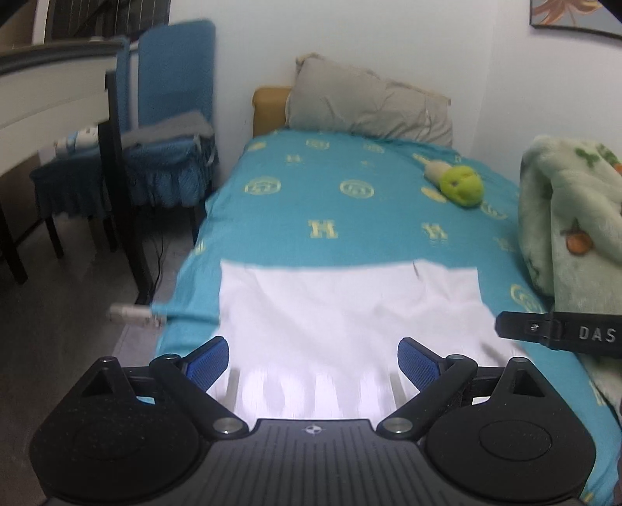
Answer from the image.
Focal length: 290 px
distance from point (483,226) to point (184,185)?
A: 91.7 cm
B: 159.7 cm
A: 91.7 cm
Depth estimate for point (156,60), please.
A: 86.5 cm
B: 40.1 cm
A: 86.5 cm
What's the camera's distance to point (380,277)?
A: 31.1 cm
B: 17.1 cm
C: 9.4 cm
A: 31.1 cm
Which of point (466,260) and point (184,185) is at the greater distance from the camera?
A: point (184,185)
B: point (466,260)
A: point (184,185)
